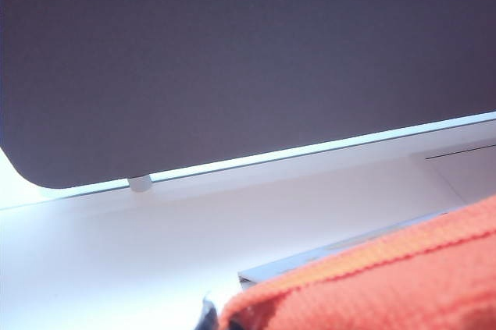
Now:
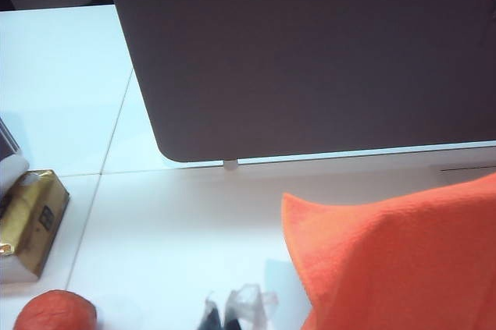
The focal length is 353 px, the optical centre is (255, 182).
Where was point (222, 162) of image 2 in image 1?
[126, 181]
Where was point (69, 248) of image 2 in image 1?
out of view
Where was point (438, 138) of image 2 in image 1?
[418, 116]
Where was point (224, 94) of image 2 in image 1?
[97, 72]
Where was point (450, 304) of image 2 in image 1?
out of view
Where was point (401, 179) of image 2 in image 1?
[377, 177]
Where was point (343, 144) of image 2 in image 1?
[295, 137]
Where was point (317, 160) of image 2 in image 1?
[263, 163]
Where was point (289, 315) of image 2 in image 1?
out of view
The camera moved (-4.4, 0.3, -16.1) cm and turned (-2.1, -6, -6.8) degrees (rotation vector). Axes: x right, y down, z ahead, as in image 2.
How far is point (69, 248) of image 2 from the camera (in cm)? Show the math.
In image 1: out of view, so can't triangulate
Depth ~ 46.5 cm
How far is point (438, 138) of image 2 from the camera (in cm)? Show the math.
In image 1: (418, 116)
Lens distortion: small
Without the rotation = (418, 116) rotated by (2.1, 6, 6.8) degrees = (475, 122)
Parallax in x = 475 - 438 = 37 px
Pixels from centre = 475 - 255 = 220 px
Depth = (focal length * move right - pixels from centre * move ahead) / parallax = (353 * (-4.4) - 220 * (-16.1)) / 37 = (-1553.2 - (-3542)) / 37 = 1988.8 / 37 = 53.8 cm
